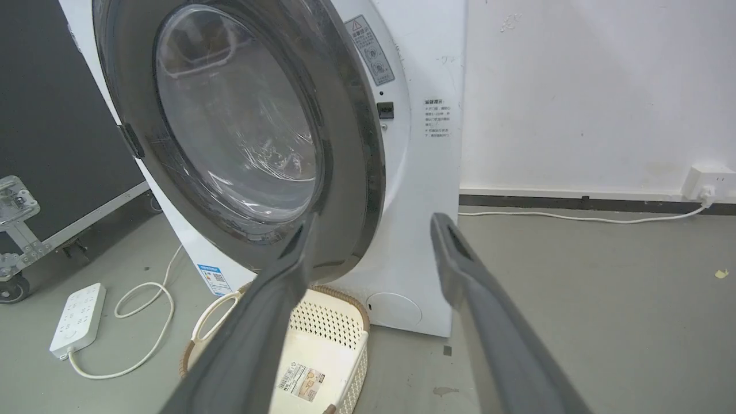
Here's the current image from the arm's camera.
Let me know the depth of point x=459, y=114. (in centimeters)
About 33.2 centimeters.
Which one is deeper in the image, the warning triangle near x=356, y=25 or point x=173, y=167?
Point x=173, y=167 is farther.
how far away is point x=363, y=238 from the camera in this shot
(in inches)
It's about 12.7 inches away.
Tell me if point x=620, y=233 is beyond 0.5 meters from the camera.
Yes
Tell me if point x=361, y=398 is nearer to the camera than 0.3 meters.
No
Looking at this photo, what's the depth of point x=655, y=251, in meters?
0.702 meters from the camera.
